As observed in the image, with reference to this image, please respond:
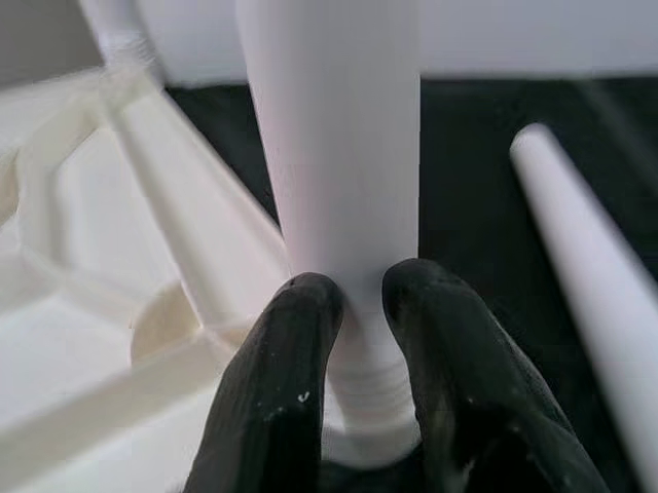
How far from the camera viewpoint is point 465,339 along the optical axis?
6.3 cm

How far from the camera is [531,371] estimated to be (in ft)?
0.20

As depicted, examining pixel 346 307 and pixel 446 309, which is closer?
pixel 446 309

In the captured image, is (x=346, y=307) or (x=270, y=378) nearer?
(x=270, y=378)

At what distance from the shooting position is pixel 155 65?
476 mm

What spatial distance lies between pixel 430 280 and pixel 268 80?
0.05 m

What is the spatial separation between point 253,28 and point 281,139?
0.069 feet

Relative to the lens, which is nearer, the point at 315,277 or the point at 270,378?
the point at 270,378

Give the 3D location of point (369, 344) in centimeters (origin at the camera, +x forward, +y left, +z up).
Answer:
(10.7, -1.0, -2.7)

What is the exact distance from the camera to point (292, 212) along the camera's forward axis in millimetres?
95

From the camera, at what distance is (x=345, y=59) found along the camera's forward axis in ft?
0.24

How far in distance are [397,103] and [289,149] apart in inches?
0.93

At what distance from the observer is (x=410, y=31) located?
0.254ft

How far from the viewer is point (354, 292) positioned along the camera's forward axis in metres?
0.10

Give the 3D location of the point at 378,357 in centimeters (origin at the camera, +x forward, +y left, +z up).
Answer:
(10.9, -1.3, -3.1)

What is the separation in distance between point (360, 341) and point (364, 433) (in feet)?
0.10

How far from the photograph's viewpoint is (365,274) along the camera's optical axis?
0.10 meters

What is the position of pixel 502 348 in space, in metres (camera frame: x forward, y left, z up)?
(0.062, -0.026, -0.016)

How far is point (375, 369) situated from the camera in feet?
0.36

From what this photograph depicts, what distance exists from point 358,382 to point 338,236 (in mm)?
44
